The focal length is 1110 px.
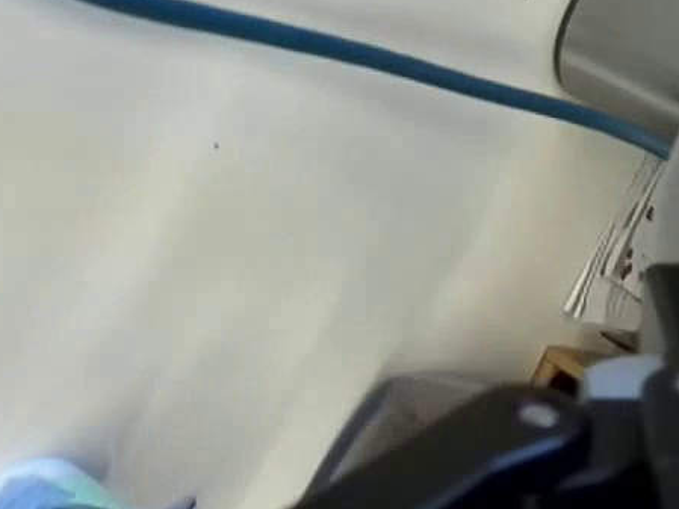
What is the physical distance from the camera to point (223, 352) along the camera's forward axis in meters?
0.457

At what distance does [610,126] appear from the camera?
54.1 centimetres

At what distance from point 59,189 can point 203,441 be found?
0.151m

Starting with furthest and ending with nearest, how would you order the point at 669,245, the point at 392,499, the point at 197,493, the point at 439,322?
the point at 439,322, the point at 197,493, the point at 669,245, the point at 392,499

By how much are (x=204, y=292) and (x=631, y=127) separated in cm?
23.1

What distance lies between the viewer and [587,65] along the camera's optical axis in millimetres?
504

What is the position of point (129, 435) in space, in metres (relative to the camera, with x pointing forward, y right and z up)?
(0.442, -0.079, -0.069)

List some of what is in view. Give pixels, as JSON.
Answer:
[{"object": "blue cable", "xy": [155, 11]}]

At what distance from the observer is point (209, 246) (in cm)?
42.3

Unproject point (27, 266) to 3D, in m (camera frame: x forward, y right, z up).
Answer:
(0.371, -0.098, -0.004)

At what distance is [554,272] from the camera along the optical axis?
627 millimetres

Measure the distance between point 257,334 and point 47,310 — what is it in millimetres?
103

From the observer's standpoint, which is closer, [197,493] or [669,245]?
[669,245]

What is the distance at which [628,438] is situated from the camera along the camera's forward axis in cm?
12.2

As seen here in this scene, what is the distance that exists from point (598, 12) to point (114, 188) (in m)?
0.243

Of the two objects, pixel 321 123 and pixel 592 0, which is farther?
pixel 592 0

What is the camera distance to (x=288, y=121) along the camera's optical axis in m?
0.420

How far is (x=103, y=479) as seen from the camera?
1.460ft
